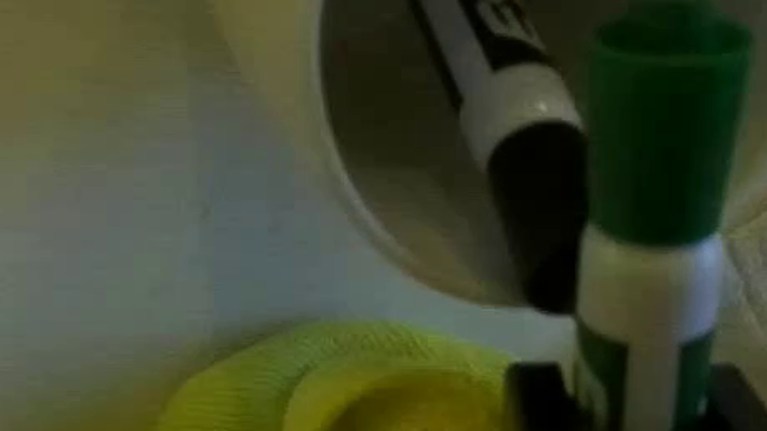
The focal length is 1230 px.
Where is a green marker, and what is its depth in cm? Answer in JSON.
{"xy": [672, 47], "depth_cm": 12.8}
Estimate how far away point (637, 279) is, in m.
0.14
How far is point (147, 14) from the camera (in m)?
0.24
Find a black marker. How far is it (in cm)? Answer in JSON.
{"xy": [508, 94], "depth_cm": 17.4}
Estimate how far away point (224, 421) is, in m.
0.27
